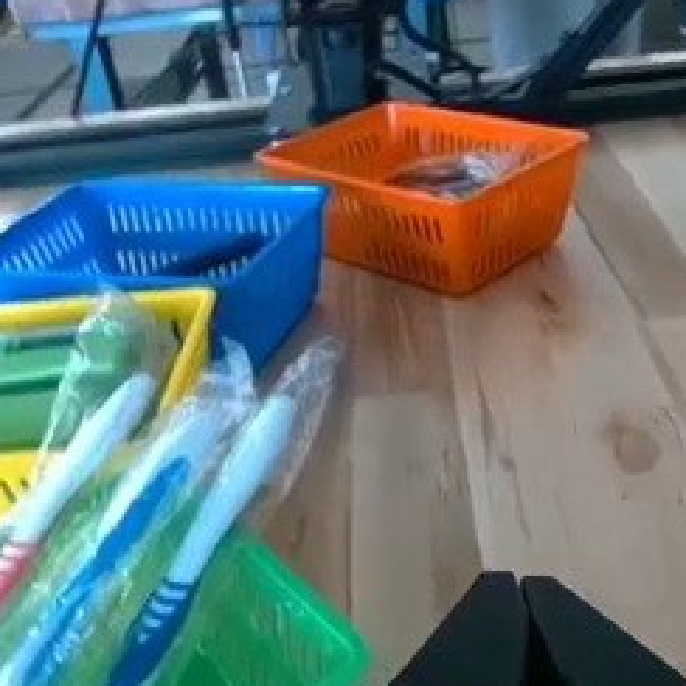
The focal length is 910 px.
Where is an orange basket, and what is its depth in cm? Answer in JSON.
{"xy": [442, 243], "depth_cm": 43.4}
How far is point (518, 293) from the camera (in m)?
0.450
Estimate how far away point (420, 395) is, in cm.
38.4
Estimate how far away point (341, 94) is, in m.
0.633
